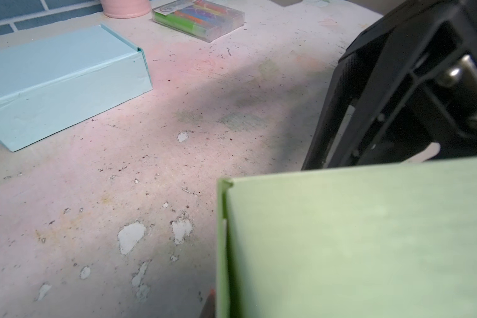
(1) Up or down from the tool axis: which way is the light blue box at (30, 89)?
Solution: Up.
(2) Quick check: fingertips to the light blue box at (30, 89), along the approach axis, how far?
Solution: Approximately 0.139 metres.
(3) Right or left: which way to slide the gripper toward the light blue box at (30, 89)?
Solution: left
